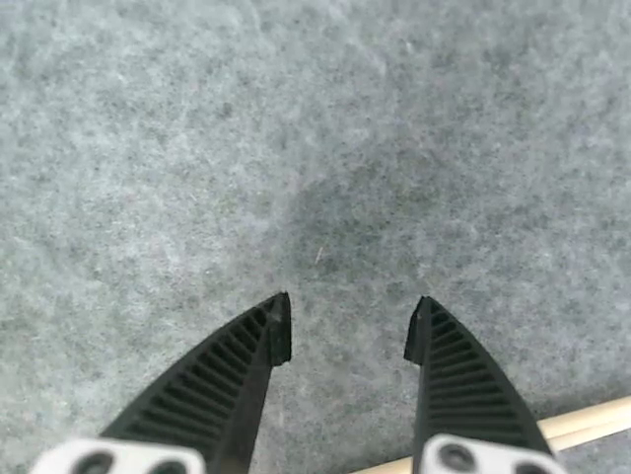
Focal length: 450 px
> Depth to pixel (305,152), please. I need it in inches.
About 5.7 inches
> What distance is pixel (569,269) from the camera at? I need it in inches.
About 5.7 inches
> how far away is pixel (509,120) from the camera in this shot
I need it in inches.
About 5.6 inches
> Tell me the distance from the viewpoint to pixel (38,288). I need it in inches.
About 6.0 inches
